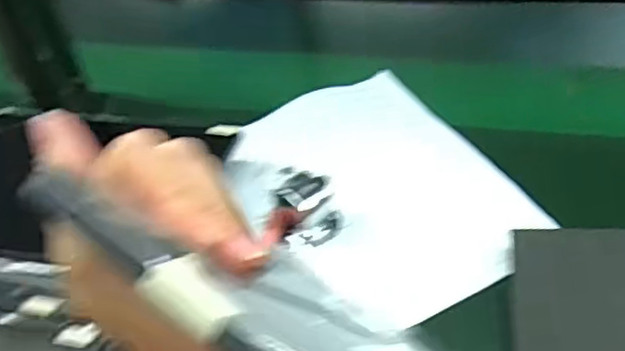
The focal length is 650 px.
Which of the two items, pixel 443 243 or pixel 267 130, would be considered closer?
pixel 443 243

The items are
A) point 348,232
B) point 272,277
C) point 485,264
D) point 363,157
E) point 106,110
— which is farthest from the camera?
point 106,110

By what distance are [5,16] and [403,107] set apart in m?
0.38

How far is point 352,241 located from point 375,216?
0.03 meters

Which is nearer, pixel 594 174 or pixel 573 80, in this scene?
pixel 594 174

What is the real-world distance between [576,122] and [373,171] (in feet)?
0.93

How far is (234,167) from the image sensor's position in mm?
587

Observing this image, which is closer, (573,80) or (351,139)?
(351,139)

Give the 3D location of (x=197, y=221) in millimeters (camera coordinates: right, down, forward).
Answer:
(-37, 15, 220)

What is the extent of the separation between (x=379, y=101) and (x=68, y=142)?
1.521ft

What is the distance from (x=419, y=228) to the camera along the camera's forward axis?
0.53 meters

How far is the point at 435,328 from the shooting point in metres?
0.44

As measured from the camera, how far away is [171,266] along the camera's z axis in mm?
166

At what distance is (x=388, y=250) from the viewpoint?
20.56 inches

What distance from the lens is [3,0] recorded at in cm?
65.4

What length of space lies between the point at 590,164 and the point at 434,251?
231 mm

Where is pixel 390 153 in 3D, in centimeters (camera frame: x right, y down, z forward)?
(7.4, -2.0, 60.2)

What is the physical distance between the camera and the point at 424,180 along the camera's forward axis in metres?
0.57

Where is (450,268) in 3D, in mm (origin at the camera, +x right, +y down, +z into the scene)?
(108, 73, 497)

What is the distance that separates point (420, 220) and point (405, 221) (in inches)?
0.52

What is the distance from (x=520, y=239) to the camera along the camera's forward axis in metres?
0.47

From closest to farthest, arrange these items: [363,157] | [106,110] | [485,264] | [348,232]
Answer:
1. [485,264]
2. [348,232]
3. [363,157]
4. [106,110]

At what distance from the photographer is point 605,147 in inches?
24.42
